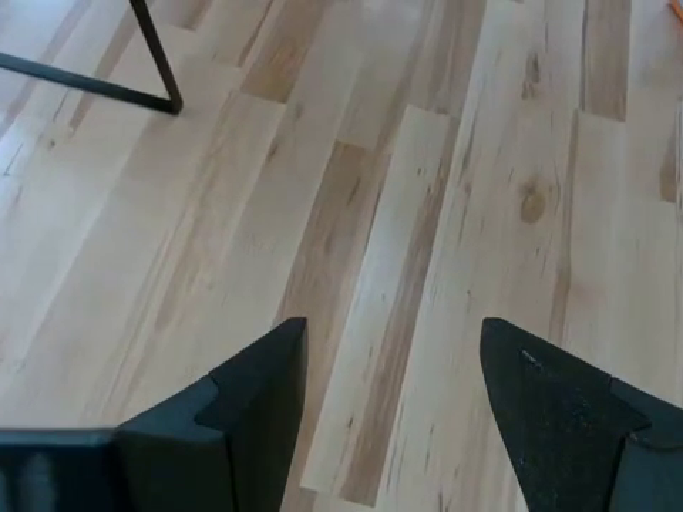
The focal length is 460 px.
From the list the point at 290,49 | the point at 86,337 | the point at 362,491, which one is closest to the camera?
the point at 362,491

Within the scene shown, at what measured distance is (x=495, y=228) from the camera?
327mm

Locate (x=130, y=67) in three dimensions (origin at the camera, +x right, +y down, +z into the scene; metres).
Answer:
(-0.161, -0.144, 0.358)

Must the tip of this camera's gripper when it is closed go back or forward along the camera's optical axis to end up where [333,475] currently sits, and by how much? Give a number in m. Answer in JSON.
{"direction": "forward", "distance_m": 0.155}

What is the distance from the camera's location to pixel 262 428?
0.235 ft

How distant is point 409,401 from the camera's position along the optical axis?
0.923 ft

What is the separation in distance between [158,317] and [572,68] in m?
0.38

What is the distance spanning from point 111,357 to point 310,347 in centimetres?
12.0

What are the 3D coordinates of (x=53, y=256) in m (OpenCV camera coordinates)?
(-0.185, 0.000, 0.301)

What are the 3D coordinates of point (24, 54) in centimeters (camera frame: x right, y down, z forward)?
(-23.9, -15.2, 35.6)

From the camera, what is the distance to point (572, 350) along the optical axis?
298 mm

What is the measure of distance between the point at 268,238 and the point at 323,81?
0.14 meters

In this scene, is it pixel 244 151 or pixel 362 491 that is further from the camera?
pixel 244 151

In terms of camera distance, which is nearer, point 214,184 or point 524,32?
point 214,184

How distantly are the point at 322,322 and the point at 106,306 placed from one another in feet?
0.44

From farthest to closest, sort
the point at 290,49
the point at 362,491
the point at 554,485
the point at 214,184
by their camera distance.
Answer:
the point at 290,49
the point at 214,184
the point at 362,491
the point at 554,485

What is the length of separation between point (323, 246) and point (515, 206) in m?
0.14

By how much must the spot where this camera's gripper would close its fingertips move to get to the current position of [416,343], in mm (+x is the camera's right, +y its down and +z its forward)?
(34, 36, 185)

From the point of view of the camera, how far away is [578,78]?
38.2 centimetres

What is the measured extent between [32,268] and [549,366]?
32.1 cm

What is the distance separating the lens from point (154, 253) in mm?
306

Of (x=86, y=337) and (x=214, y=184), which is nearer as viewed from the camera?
(x=86, y=337)

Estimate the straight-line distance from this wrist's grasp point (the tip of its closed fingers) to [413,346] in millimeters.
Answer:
191

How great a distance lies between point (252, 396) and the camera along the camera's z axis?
0.07m

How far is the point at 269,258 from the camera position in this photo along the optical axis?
1.015 ft

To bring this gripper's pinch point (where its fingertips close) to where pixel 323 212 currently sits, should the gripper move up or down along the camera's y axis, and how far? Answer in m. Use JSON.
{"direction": "up", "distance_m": 0.050}

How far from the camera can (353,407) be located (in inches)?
10.95
